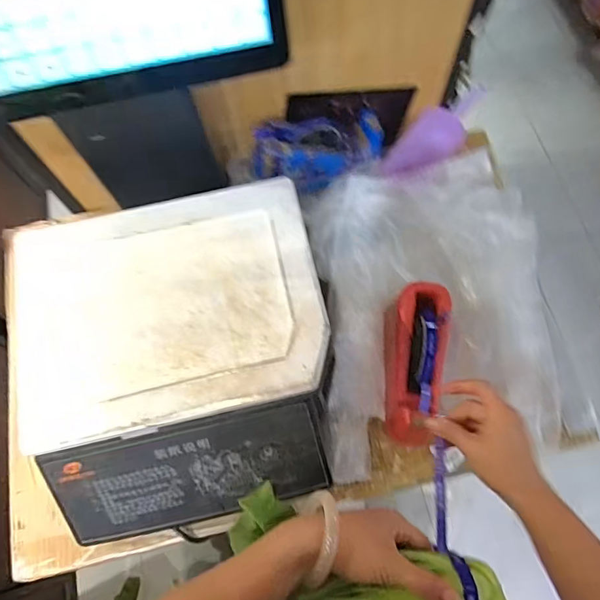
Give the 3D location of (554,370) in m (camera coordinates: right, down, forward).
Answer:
(0.357, 0.098, 0.659)

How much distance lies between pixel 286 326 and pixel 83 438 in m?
0.250

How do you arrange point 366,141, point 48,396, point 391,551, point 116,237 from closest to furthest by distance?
point 391,551
point 48,396
point 116,237
point 366,141

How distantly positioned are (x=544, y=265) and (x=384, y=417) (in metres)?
1.213

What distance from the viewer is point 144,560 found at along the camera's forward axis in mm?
1314

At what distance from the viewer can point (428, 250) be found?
29.28 inches

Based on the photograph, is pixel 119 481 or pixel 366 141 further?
pixel 366 141

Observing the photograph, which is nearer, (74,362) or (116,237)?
(74,362)

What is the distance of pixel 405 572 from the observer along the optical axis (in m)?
0.377

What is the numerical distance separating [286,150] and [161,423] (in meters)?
0.402

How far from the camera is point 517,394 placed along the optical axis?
663 millimetres

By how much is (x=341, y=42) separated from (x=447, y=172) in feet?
0.894

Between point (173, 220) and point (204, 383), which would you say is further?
point (173, 220)

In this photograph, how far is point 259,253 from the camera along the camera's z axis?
58.5 centimetres

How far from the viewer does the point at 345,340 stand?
68.3 centimetres

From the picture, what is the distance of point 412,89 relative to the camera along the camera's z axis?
2.349 feet

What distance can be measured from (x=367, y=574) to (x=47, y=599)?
48.18 inches

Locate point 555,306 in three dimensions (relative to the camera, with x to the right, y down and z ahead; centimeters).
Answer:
(86.6, 2.2, 159.5)

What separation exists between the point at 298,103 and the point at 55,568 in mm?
722

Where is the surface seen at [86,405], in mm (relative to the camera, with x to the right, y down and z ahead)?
(-230, 114, 516)

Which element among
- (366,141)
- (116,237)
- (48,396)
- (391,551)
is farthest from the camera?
(366,141)

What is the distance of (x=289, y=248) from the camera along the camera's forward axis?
1.922ft

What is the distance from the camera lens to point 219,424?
0.551 metres
